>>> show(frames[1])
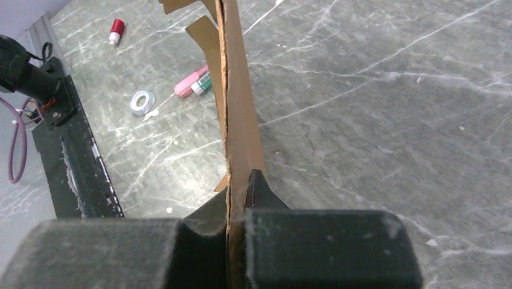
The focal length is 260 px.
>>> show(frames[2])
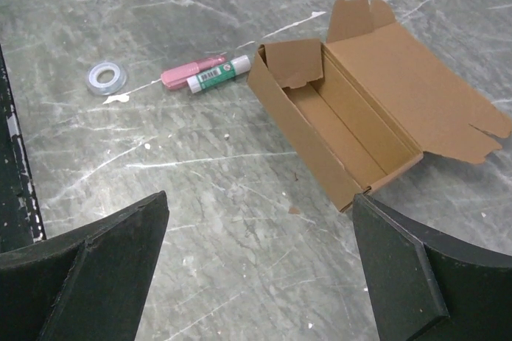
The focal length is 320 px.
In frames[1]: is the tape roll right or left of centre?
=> Left
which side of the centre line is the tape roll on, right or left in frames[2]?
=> Left
